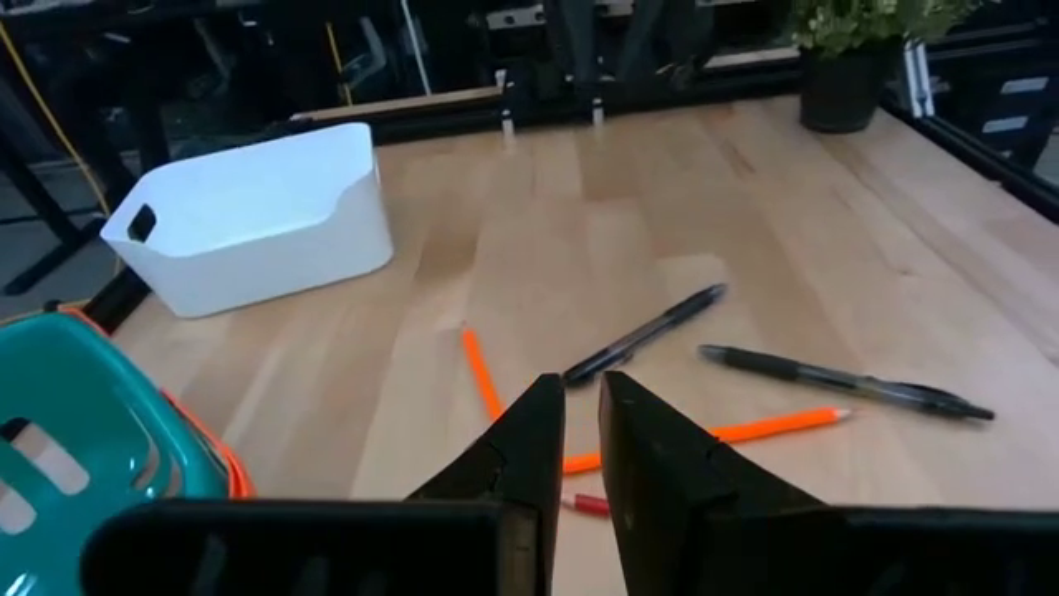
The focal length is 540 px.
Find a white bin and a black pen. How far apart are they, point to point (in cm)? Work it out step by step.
White bin: at (267, 212), depth ≈ 50.3 cm
Black pen: at (700, 300), depth ≈ 34.9 cm
Difference across the image ≈ 37.0 cm
Depth difference = 50.3 − 34.9 = 15.4 cm
Straight-line distance = √(difference across the image² + depth difference²) = √(37.0² + 15.4²) = 40.1 cm
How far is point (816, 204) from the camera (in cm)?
43.3
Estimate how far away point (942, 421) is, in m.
0.265
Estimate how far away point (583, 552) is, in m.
0.238
